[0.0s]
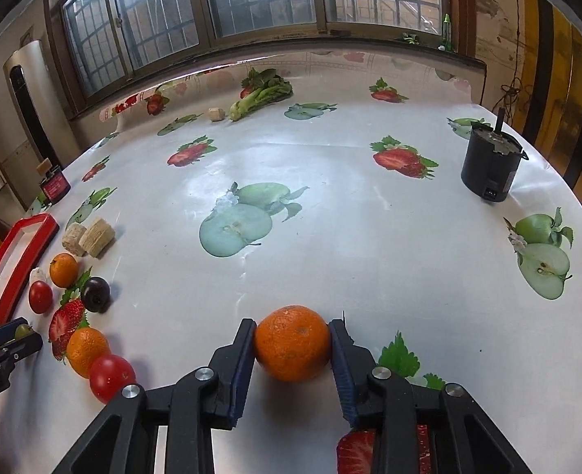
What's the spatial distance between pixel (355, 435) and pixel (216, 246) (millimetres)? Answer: 154mm
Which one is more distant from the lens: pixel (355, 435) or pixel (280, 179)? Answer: pixel (280, 179)
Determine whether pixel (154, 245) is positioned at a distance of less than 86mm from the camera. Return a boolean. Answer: false
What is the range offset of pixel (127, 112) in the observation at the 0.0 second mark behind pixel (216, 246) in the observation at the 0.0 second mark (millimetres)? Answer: 325mm
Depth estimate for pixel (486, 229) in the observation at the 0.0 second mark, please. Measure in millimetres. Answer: 167mm
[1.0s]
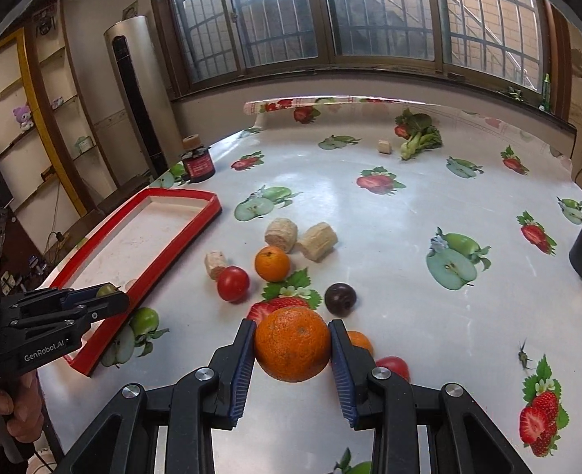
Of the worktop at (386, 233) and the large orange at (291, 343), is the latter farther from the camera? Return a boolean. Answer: false
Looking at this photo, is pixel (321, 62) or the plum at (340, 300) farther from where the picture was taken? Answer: pixel (321, 62)
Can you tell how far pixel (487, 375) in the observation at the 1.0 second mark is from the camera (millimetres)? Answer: 132mm
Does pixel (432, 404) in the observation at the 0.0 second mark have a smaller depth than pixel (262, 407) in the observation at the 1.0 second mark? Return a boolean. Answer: true
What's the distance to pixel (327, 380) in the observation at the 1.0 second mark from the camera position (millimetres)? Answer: 164mm
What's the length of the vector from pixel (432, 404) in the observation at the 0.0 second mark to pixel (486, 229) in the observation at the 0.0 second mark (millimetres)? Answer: 173mm
